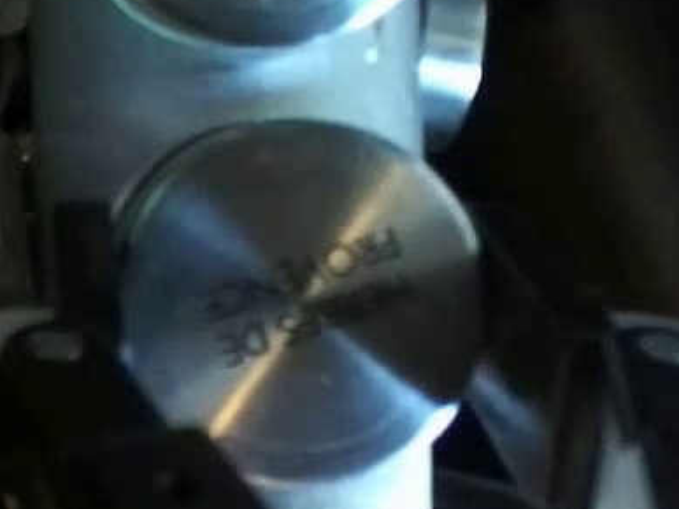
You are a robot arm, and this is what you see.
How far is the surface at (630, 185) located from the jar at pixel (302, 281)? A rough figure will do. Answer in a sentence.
The actual distance between the surface at (630, 185) and the jar at pixel (302, 281) is close to 22 cm.

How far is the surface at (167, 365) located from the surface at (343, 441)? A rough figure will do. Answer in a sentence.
The actual distance between the surface at (167, 365) and the surface at (343, 441) is close to 2 cm.

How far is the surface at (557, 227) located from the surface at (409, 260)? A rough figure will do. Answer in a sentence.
The actual distance between the surface at (557, 227) and the surface at (409, 260) is close to 23 cm.

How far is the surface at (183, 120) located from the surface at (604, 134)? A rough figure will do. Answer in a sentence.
The actual distance between the surface at (183, 120) and the surface at (604, 134) is close to 21 cm.

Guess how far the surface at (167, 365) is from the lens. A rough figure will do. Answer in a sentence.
The distance from the camera to the surface at (167, 365) is 16 cm.

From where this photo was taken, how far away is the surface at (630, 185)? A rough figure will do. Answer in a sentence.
The distance from the camera to the surface at (630, 185) is 37 cm.

